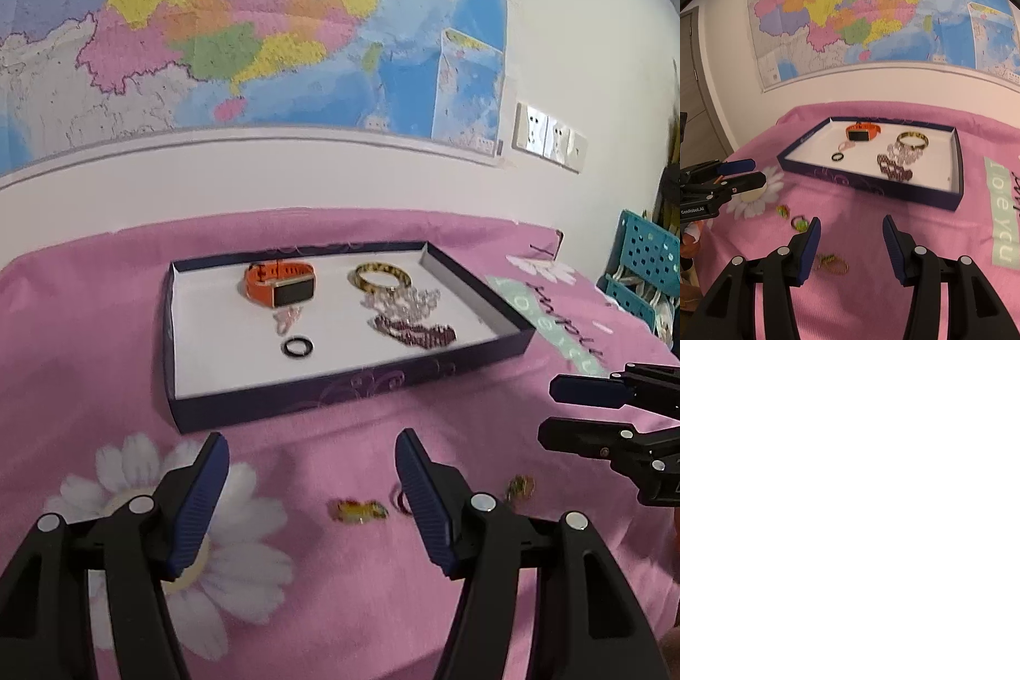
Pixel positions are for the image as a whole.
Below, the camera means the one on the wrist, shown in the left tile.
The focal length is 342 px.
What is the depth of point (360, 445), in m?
0.198
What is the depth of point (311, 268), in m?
0.335
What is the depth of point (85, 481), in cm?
15.7
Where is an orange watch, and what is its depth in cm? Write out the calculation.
Position in the image: (281, 283)
Edges: (242, 289), (315, 278)
Size in the image = sqrt((315 - 242)^2 + (289 - 278)^2) = 74 px
Actual size: about 6.8 cm
Distance = focal length * actual size / size in the image = 342 * 6.8 / 74 = 31.4 cm
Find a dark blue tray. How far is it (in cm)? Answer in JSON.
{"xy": [363, 388], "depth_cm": 21.8}
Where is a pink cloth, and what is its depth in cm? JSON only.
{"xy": [87, 324], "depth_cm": 27.1}
